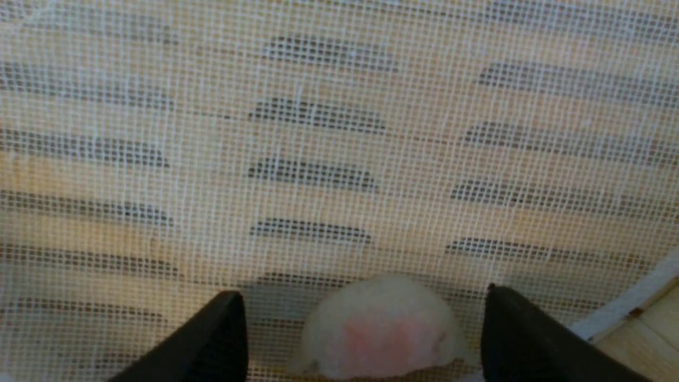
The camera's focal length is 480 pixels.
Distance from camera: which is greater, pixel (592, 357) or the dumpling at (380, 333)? the dumpling at (380, 333)
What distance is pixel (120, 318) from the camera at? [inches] 4.8 in
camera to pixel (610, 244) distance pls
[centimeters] 12.3 cm
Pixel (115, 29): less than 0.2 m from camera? yes
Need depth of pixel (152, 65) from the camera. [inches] 4.2 in
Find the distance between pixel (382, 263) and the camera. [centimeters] 12.2 cm
